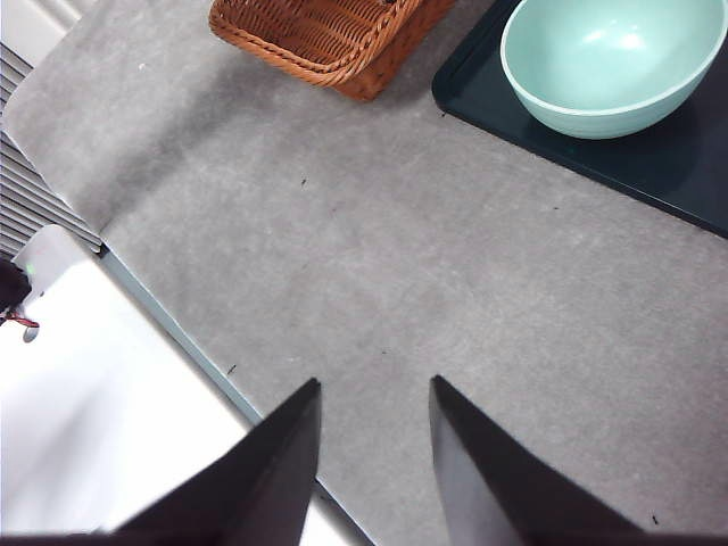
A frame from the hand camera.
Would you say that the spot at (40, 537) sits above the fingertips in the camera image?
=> no
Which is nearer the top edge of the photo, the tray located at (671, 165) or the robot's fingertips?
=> the tray located at (671, 165)
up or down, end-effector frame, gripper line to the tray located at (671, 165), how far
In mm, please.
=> up 20 millimeters
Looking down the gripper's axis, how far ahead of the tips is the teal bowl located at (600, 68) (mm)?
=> 271 millimeters
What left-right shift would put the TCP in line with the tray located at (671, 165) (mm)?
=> right 177 millimeters
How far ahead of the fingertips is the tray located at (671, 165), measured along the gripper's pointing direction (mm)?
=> 205 millimeters
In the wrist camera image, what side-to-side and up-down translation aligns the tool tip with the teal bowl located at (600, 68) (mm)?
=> right 153 millimeters and up 74 millimeters
